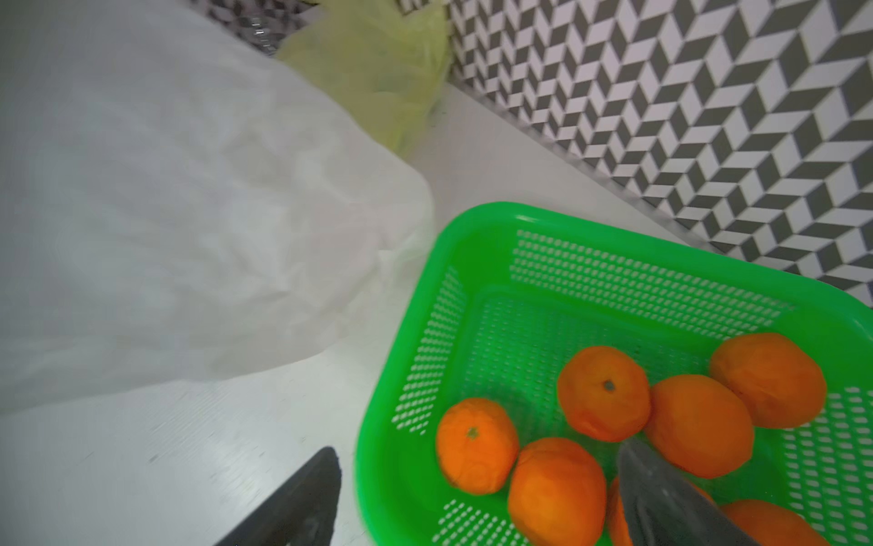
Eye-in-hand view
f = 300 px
Question: How far left or right should I steer the arm to line up with the green basket at (x=538, y=285)? Tell me briefly.
Answer: Should be 0.08 m to the right.

Question: What forward advance puts the fingertips level with the green basket at (x=538, y=285)? Tell me briefly.
Answer: 0.23 m forward.

